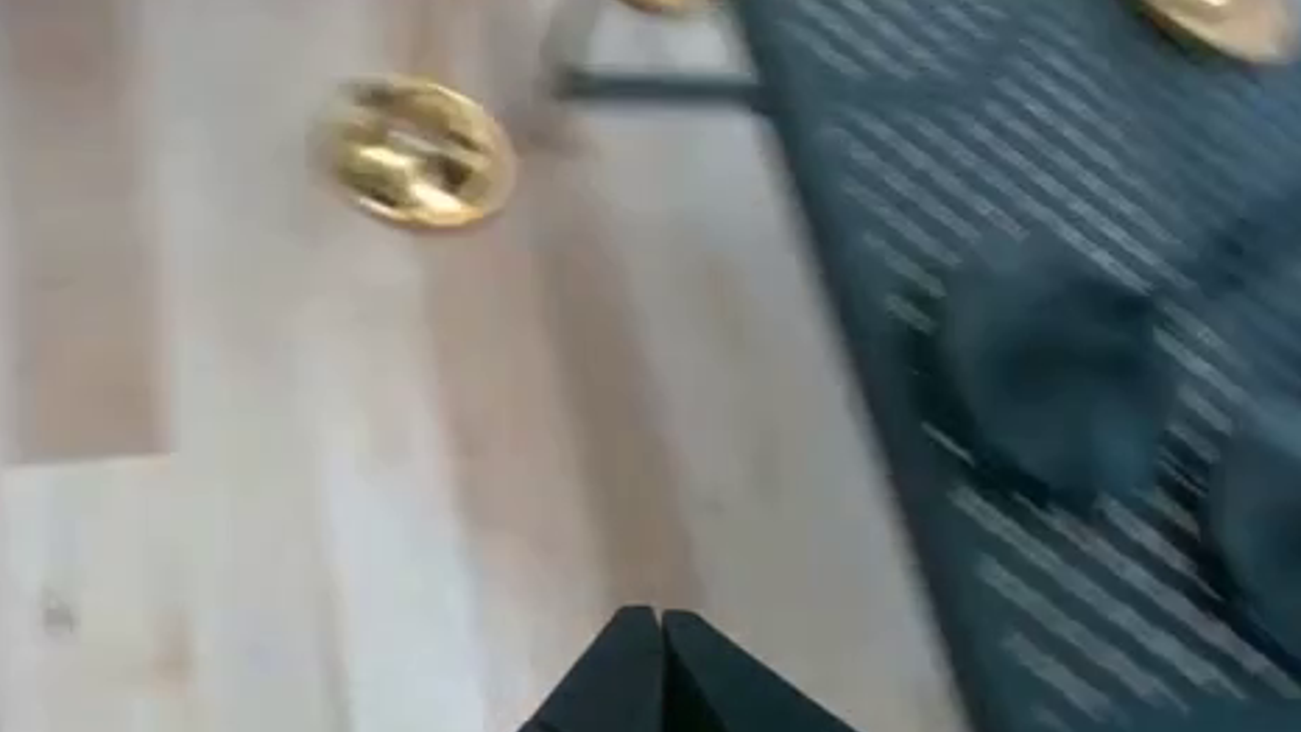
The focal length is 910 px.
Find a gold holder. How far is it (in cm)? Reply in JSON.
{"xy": [420, 155], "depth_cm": 34.3}
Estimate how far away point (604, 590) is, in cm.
31.6
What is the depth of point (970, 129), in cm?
23.5
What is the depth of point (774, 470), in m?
0.352
